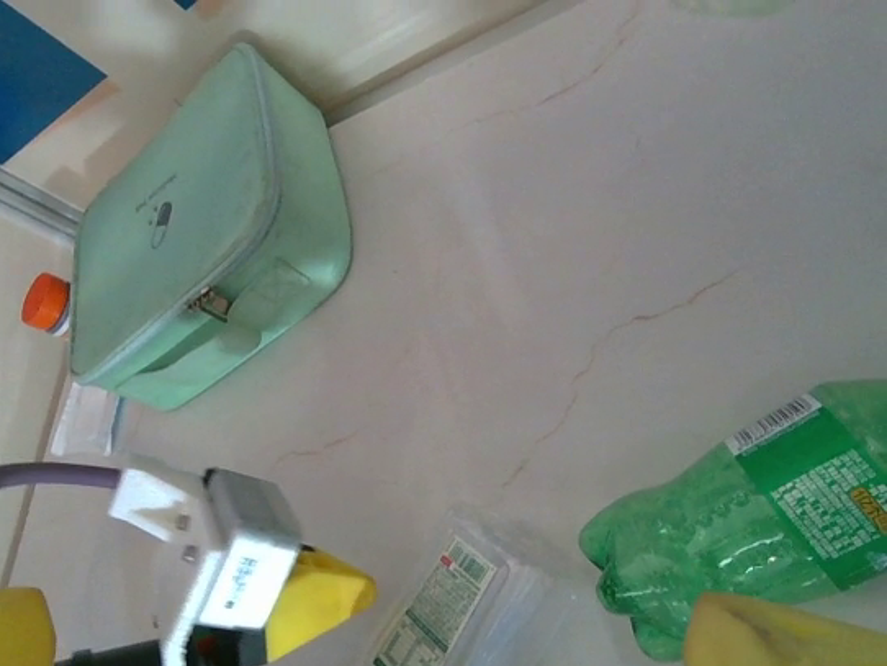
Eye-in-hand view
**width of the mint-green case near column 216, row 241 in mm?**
around 286mm

